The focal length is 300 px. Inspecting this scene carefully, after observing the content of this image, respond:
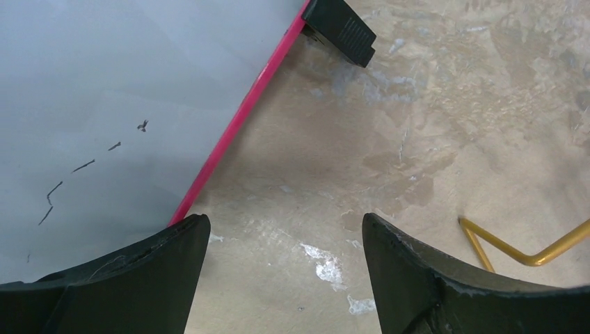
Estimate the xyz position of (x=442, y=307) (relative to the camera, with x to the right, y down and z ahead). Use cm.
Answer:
(3.2, 3.1, 6.7)

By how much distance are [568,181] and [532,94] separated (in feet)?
0.208

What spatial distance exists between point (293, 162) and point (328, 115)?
30 millimetres

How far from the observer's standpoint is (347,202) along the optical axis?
170 millimetres

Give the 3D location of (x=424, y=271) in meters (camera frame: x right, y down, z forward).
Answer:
(0.032, 0.026, 0.077)

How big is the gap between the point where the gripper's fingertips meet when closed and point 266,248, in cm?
3.4

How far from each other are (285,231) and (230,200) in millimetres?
36

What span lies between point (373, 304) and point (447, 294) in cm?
14.2

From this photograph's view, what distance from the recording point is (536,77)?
16.0cm

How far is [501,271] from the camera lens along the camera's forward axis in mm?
196

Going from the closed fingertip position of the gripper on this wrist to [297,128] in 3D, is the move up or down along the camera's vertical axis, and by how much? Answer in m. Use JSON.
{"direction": "up", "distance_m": 0.046}

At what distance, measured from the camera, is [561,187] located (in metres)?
0.182

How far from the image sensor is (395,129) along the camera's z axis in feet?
0.526

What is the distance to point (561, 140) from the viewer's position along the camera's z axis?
173 mm

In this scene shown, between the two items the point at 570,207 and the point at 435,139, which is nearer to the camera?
the point at 435,139

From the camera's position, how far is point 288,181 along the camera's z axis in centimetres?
16.3

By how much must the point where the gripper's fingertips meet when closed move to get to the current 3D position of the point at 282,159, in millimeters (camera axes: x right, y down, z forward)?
(-1, -30, 11)

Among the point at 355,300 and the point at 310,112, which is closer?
the point at 310,112

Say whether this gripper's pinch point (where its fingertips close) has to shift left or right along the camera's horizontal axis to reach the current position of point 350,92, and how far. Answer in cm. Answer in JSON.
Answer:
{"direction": "right", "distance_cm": 3.4}

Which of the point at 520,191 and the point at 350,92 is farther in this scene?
the point at 520,191

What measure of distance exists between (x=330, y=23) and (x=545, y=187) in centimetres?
17.1

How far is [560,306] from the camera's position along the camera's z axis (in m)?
0.041

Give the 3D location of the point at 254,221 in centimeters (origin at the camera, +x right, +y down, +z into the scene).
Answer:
(-2.5, 2.9, 16.7)

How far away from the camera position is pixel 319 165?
0.162 metres

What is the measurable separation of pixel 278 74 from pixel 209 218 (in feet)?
0.278
